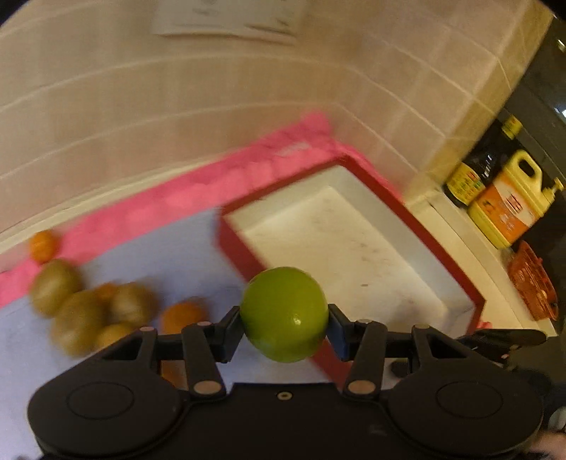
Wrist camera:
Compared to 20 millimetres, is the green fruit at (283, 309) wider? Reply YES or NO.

YES

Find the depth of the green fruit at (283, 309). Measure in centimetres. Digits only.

12.0

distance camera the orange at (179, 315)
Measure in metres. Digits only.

0.227

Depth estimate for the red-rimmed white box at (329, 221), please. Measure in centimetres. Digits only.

37.4

